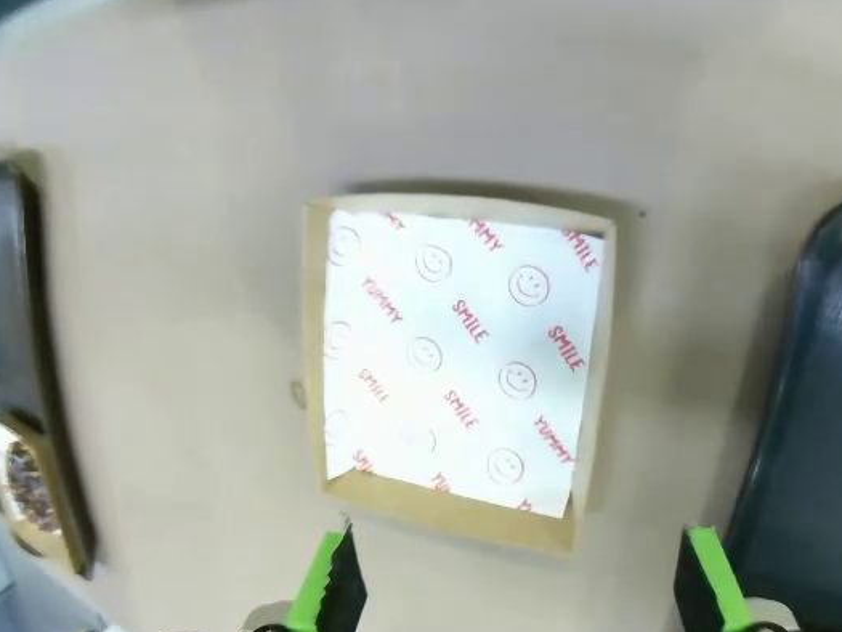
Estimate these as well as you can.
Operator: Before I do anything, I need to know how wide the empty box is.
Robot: 135 mm
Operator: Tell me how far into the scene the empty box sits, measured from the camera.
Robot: 266 mm
